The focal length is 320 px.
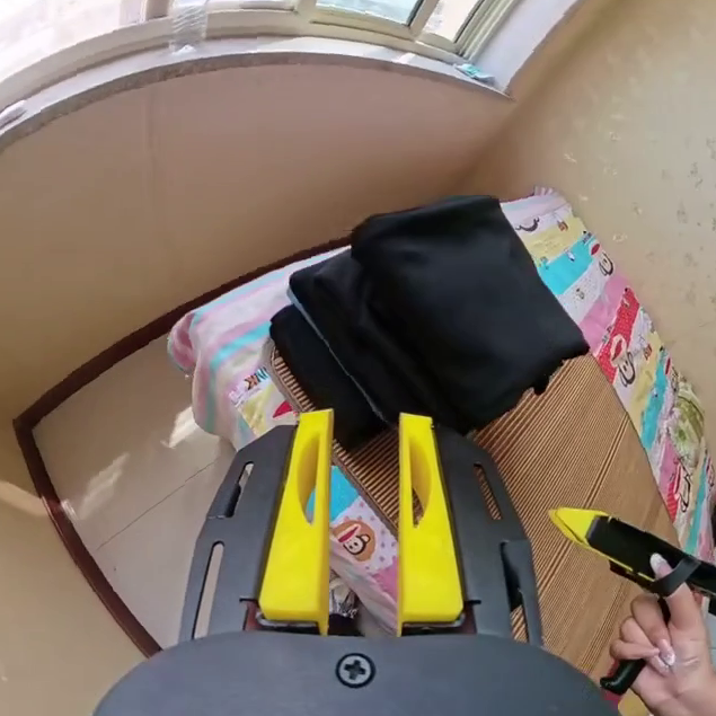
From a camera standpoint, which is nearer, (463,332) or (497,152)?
(463,332)

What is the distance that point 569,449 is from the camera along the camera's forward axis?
0.75 m

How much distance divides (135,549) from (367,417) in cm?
122.9

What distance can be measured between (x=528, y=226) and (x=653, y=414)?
1001 millimetres

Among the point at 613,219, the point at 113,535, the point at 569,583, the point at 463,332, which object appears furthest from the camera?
the point at 613,219

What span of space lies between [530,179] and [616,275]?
744 mm

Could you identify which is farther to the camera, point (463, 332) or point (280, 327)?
point (280, 327)

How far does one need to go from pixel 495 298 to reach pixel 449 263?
7.7 centimetres

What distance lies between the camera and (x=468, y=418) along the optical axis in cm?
37.6

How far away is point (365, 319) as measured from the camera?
449 mm

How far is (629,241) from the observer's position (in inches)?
51.78

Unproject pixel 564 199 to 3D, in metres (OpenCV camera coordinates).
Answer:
(1.152, -0.973, 1.509)

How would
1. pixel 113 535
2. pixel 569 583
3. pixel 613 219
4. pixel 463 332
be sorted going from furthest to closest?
pixel 613 219
pixel 113 535
pixel 569 583
pixel 463 332

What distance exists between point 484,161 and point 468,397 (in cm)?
202.5

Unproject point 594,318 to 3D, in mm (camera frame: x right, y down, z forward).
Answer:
(964, -206, 1098)

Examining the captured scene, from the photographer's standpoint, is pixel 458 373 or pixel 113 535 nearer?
pixel 458 373

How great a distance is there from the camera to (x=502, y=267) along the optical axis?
429 mm

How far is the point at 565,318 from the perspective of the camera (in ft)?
1.38

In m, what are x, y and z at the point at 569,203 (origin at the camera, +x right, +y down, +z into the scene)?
(1.179, -0.945, 1.495)

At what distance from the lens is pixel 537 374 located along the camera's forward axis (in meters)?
0.38

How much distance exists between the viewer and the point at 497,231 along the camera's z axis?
456mm

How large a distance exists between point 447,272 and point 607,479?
0.90m

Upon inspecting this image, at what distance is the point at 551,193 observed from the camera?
1.50m
